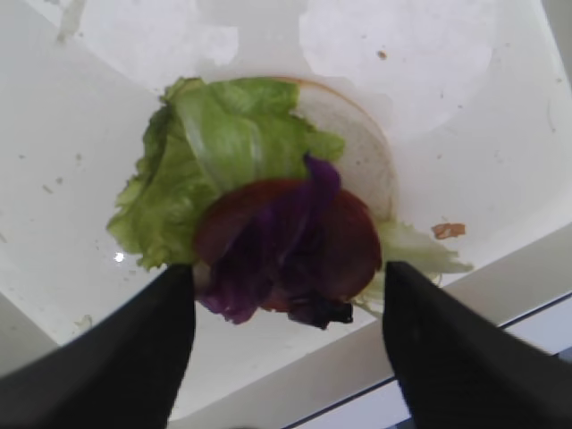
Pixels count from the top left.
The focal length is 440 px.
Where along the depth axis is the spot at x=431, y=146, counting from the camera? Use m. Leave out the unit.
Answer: 0.17
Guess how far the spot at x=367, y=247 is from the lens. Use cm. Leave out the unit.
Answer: 13
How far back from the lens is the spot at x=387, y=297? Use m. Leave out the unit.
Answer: 0.12
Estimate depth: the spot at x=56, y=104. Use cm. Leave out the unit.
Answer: 15
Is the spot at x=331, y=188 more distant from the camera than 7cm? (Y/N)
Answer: Y
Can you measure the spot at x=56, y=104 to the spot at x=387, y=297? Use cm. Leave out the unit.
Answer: 13
